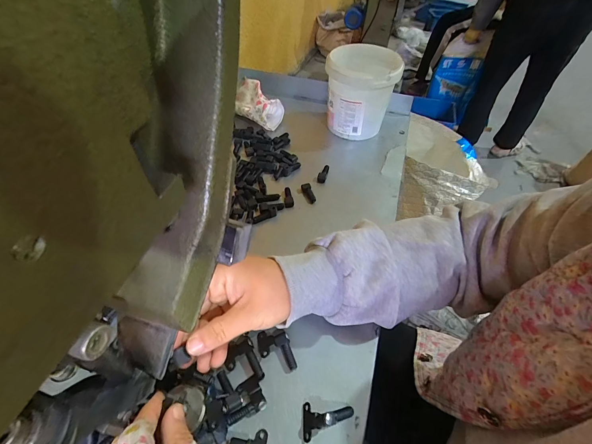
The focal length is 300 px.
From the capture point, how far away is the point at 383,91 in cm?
47.6

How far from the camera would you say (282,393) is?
278 mm

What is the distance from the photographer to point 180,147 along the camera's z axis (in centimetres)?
12.9

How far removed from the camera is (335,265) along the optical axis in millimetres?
276

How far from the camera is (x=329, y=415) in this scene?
0.250 meters

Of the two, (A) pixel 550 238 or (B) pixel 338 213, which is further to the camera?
(B) pixel 338 213

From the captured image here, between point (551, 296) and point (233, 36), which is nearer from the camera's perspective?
point (233, 36)

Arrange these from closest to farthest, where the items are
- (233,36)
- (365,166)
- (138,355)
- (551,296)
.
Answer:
(233,36) → (138,355) → (551,296) → (365,166)

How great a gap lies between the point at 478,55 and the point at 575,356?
2.052 m

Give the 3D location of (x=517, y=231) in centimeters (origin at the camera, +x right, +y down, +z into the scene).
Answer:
(20.6, 0.9, 27.7)

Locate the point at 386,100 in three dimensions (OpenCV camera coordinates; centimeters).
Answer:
(15.1, -20.3, 49.6)

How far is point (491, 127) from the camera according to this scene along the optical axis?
1.912m

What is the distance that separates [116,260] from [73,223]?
0.020m

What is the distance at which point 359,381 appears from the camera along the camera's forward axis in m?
0.288

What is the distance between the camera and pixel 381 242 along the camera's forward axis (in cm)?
29.3

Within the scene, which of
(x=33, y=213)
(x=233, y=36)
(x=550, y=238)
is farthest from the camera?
(x=550, y=238)

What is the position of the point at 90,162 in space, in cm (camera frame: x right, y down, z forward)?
(-5.0, -1.4, 7.2)

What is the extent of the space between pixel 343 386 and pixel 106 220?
0.905 feet

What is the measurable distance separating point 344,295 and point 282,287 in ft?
0.194

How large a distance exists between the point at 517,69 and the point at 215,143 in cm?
189.7

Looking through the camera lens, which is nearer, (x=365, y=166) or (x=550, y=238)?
(x=550, y=238)

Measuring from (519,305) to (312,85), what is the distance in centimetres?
53.9

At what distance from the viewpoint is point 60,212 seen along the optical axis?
0.068 metres
